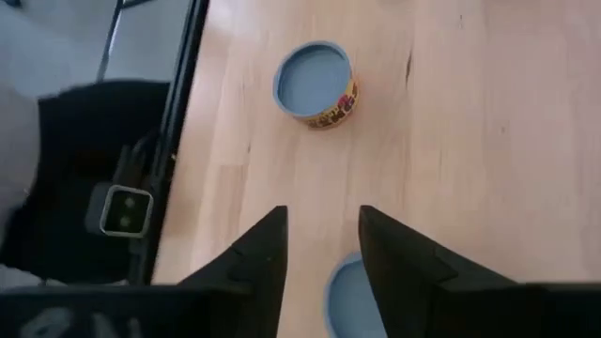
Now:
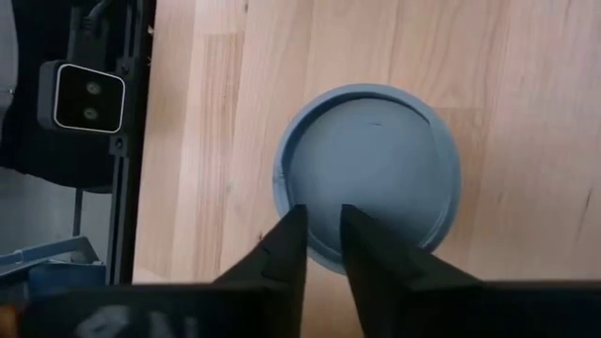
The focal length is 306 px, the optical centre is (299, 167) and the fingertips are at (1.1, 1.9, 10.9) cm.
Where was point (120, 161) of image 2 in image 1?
[137, 257]
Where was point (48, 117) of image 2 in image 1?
[96, 224]
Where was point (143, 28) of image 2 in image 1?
[168, 155]
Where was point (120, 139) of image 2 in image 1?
[139, 240]
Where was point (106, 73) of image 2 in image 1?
[140, 190]
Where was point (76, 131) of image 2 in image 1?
[112, 235]
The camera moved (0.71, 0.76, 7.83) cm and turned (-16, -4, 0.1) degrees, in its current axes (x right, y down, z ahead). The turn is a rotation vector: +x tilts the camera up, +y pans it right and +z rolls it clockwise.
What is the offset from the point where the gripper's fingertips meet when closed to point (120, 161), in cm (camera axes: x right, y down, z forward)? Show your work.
Same point in image 1: (137, 257)
Lens distortion: small
Without the rotation = (137, 257) rotated by (16, 4, -0.1) degrees = (169, 168)
Disparity in x = 169 - 120 = 49 px
Pixels from centre = 169 - 299 = -130 px
Depth = (focal length × move right - pixels from centre × move ahead) / disparity = (306 × 0.71 - (-130) × 7.83) / 49 = (217.26 - (-1017.9)) / 49 = 1235.16 / 49 = 25.2 cm
Right of the camera ≈ -14.9 cm
Down from the camera ≈ -0.5 cm
Offset = (right, down, depth) - fingertips = (-14.9, -0.5, 25.2) - (1.1, 1.9, 10.9) = (-16.0, -2.4, 14.3) cm
Between the fingers? no
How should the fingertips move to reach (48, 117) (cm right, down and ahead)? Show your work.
Same point in image 1: (96, 224)
Lens distortion: small
Without the rotation = (96, 224) rotated by (16, 4, -0.1) degrees = (128, 138)
Disparity in x = 128 - 48 = 80 px
Pixels from centre = 128 - 299 = -171 px
Depth = (focal length × move right - pixels from centre × move ahead) / disparity = (306 × 0.71 - (-171) × 7.83) / 80 = (217.26 - (-1338.93)) / 80 = 1556.19 / 80 = 19.5 cm
Right of the camera ≈ -16.2 cm
Down from the camera ≈ -3.2 cm
Offset = (right, down, depth) - fingertips = (-16.2, -3.2, 19.5) - (1.1, 1.9, 10.9) = (-17.3, -5.1, 8.6) cm
Between the fingers? no
